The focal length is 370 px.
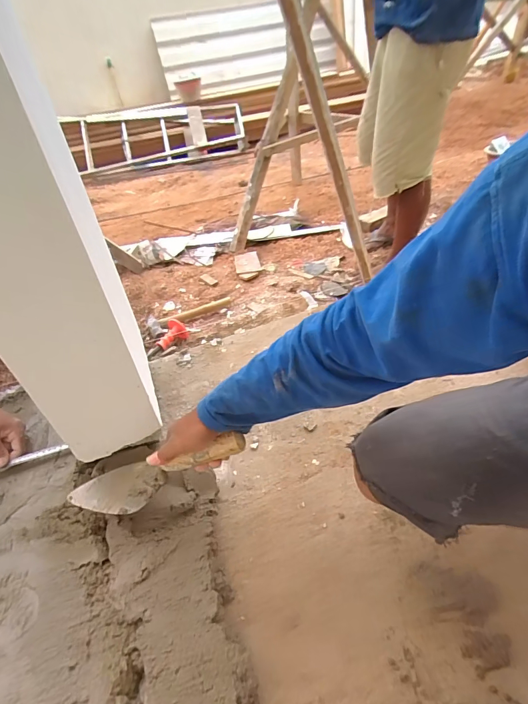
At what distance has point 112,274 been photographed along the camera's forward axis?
75.1 centimetres

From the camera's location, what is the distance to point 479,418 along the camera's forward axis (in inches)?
17.03

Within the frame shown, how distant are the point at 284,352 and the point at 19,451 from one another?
1.880ft

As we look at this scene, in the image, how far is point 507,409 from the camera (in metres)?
0.425

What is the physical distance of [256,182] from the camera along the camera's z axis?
1722 mm

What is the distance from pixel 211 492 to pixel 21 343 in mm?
361

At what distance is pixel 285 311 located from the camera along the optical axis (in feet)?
4.383

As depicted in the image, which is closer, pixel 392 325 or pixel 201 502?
pixel 392 325

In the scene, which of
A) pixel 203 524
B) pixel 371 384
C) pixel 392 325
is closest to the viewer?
pixel 392 325

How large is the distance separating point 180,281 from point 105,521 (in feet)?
4.071

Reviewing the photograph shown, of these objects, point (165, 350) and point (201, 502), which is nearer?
point (201, 502)

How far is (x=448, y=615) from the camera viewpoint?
0.502 m

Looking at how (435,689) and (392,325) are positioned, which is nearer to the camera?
(392,325)

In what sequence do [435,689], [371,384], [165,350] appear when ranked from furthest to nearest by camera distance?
[165,350] > [435,689] > [371,384]

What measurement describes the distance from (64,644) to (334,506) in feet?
1.360

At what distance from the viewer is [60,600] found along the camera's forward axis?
1.704 ft

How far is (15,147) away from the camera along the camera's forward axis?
0.348 metres

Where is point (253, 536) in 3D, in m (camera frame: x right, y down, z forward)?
(-0.018, 0.292, 0.595)

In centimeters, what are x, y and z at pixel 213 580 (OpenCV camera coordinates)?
(-7.1, 31.4, 51.8)

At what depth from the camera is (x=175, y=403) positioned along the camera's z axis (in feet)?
2.709

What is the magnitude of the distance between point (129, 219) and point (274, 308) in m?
1.580

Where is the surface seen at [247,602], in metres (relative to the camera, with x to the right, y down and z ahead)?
(-0.024, 0.351, 0.528)

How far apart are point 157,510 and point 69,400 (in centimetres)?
22.1
